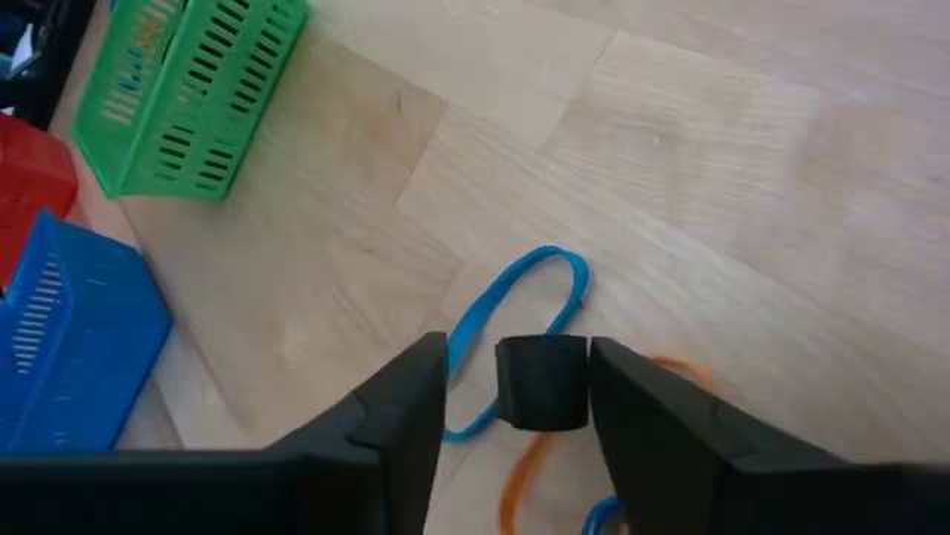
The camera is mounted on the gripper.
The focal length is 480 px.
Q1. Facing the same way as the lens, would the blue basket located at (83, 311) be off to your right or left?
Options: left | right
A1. left

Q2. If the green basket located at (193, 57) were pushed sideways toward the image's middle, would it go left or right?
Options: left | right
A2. right

